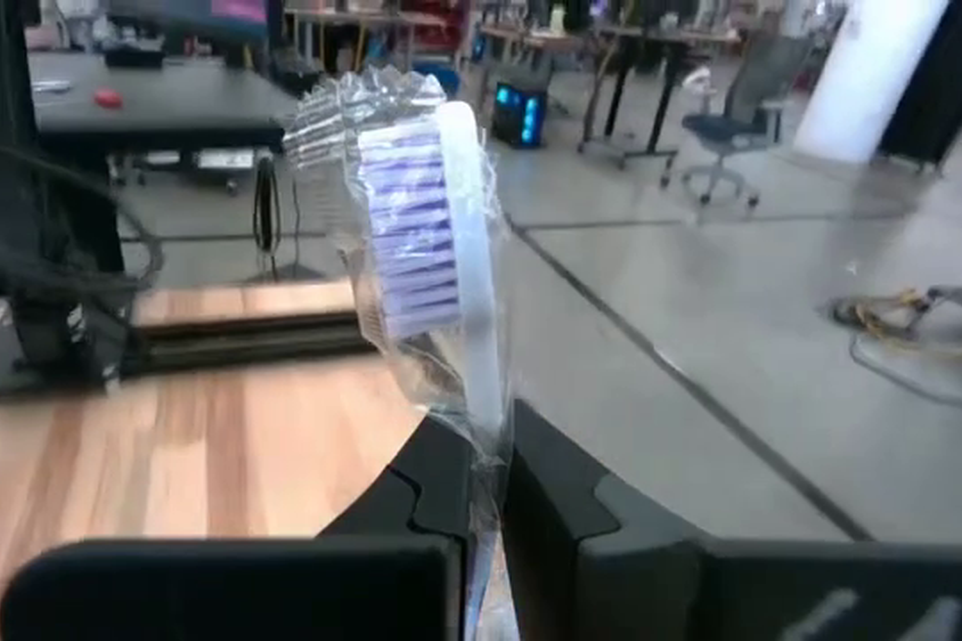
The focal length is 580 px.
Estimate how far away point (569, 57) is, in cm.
520.2
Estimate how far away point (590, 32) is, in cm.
463.3
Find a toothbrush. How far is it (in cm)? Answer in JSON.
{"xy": [419, 154], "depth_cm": 8.2}
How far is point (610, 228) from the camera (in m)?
3.53
